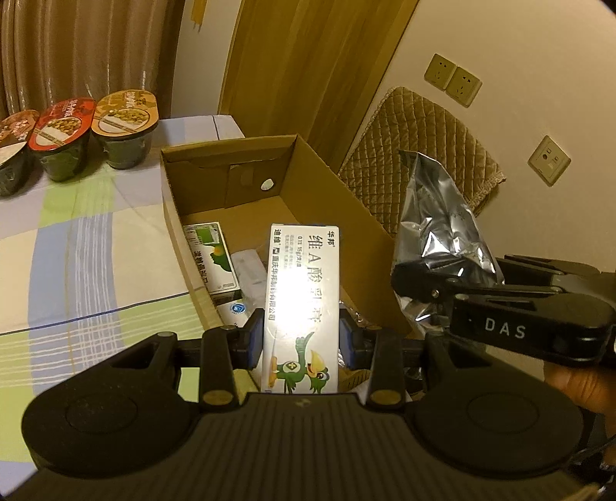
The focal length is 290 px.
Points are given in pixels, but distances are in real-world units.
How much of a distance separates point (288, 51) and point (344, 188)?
0.46 meters

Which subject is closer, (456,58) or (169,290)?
(169,290)

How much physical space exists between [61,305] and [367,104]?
946 mm

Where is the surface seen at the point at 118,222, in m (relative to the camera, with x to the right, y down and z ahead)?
(-0.284, -0.038, 0.375)

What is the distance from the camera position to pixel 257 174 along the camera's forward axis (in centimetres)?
43.5

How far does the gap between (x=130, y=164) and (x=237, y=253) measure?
0.902 feet

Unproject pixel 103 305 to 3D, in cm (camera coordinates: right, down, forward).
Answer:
(-25.3, 7.4, 29.5)

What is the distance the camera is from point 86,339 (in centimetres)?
26.0

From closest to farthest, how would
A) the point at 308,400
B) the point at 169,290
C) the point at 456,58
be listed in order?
the point at 308,400 → the point at 169,290 → the point at 456,58

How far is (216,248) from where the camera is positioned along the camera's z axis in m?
0.37

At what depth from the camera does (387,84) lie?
0.78 meters

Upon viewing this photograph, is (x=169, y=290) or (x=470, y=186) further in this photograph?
(x=470, y=186)

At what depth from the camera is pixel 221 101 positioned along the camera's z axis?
618mm

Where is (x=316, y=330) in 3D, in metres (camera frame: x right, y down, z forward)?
(0.007, 0.045, 0.151)

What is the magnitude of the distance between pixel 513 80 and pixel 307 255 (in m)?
0.69

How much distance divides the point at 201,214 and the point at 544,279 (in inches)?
17.37

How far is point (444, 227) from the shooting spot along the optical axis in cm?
17.9

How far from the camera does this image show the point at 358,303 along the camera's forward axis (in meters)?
0.40

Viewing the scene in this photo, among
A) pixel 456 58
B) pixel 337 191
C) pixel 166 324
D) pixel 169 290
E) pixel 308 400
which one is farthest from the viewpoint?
pixel 456 58

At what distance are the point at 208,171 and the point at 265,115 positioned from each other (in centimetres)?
41.6

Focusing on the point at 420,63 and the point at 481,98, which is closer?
the point at 481,98

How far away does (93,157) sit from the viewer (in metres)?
0.43

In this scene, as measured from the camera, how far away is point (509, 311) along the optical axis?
0.11 m
